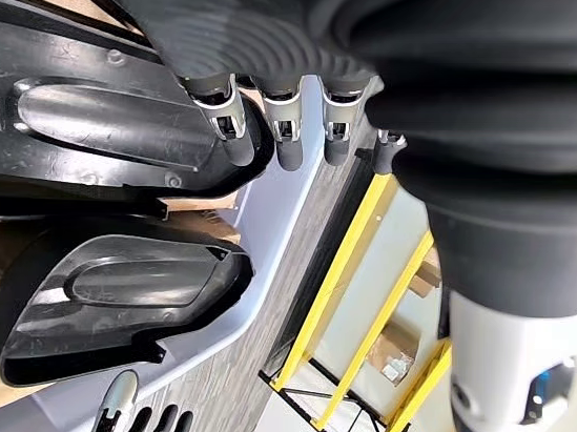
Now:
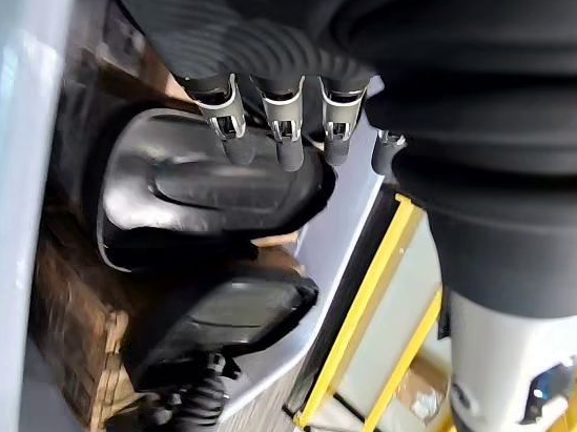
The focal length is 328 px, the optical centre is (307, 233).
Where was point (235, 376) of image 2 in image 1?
[160, 359]
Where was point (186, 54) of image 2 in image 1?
on the gripper
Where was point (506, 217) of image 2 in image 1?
on the gripper
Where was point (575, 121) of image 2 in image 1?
on the gripper
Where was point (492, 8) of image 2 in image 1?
on the gripper
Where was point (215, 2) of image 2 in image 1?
on the gripper
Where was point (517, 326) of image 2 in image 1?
on the gripper
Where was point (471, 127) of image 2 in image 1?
on the gripper
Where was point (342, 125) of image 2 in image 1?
on the gripper
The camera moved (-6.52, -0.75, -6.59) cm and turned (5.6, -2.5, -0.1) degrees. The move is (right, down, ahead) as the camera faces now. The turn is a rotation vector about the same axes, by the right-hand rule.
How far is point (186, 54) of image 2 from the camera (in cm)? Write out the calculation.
Match in image 1: it moves with the camera, so can't triangulate
Depth by eye: about 9.0 cm
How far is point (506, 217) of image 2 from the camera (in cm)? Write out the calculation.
Match in image 1: it moves with the camera, so can't triangulate
Depth by eye: about 5.2 cm
